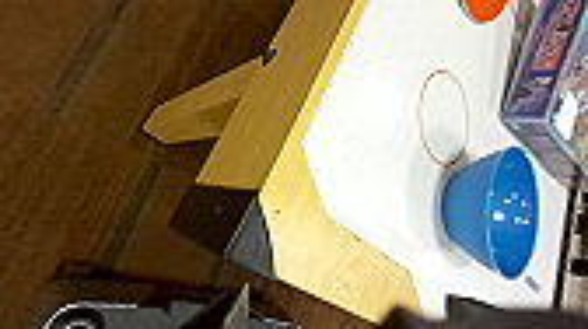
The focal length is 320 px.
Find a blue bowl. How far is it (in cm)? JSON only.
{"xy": [505, 197], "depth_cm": 44.6}
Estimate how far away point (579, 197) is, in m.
0.749
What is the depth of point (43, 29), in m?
0.802
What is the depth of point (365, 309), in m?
0.304
